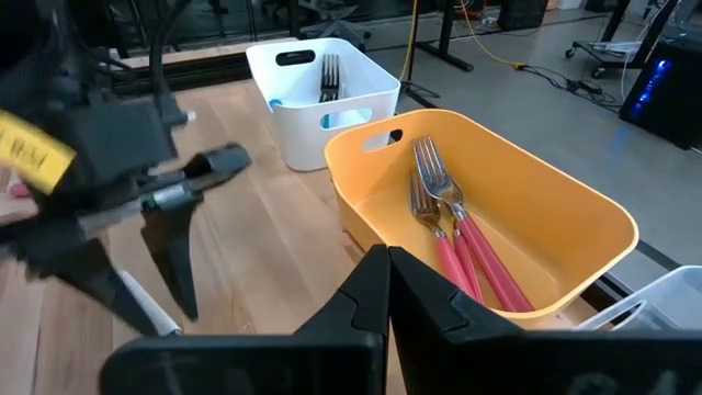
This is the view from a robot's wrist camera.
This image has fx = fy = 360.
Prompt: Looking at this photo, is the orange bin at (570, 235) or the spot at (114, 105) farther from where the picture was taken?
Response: I think the orange bin at (570, 235).

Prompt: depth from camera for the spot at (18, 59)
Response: Depth: 6.5in.

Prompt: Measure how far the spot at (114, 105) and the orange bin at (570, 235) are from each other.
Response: Somewhere around 11.9in.

